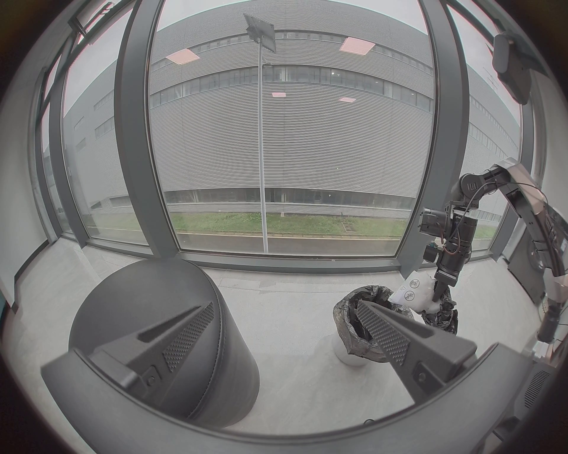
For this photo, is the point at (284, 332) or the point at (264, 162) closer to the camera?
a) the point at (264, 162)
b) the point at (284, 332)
b)
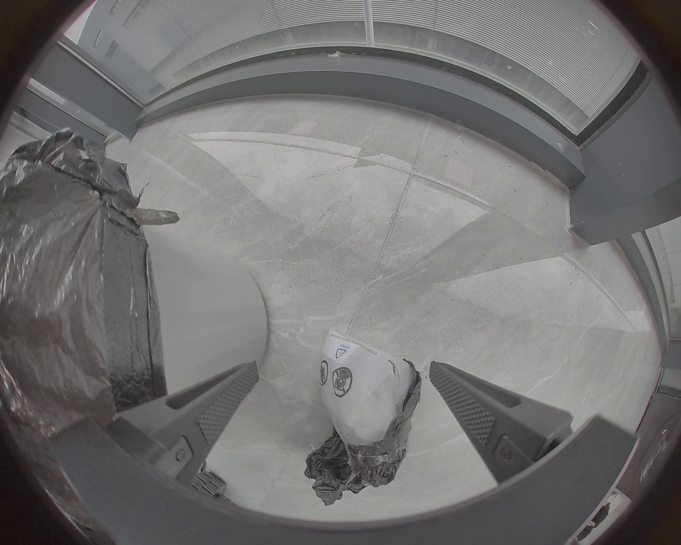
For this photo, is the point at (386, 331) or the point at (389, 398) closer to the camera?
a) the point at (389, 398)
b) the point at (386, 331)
a)
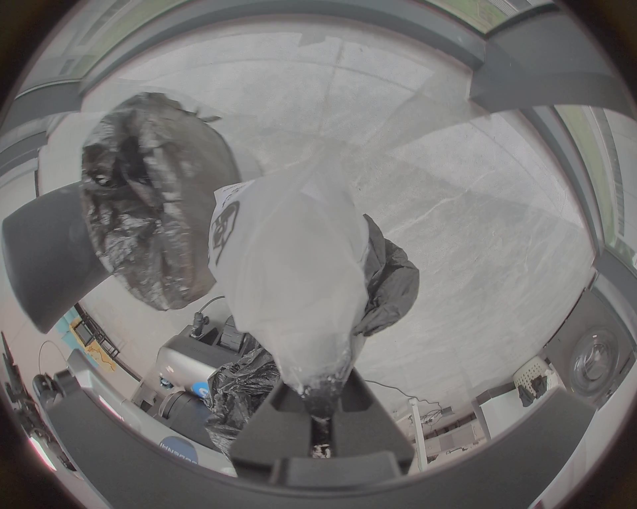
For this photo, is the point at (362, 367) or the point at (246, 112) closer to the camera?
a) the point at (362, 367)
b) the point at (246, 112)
b)
